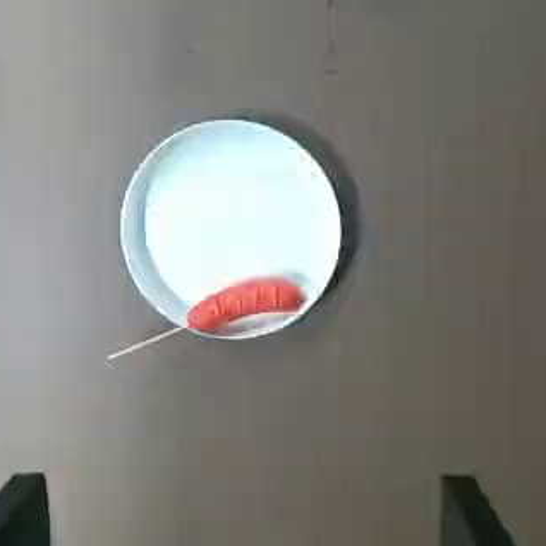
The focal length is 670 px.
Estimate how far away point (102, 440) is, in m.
0.611
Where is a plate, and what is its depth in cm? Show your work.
Pixel: (227, 203)
Edge pixels: (121, 229), (340, 229)
Size in pixels = 340 - 121 = 219 px
Real size ≈ 18.6 cm
Depth = focal length · real size / size in pixels = 670 · 18.6 / 219 = 56.9 cm
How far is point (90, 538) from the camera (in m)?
0.627
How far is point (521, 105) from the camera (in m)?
0.545
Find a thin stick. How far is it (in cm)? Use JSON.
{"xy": [174, 330], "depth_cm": 59.0}
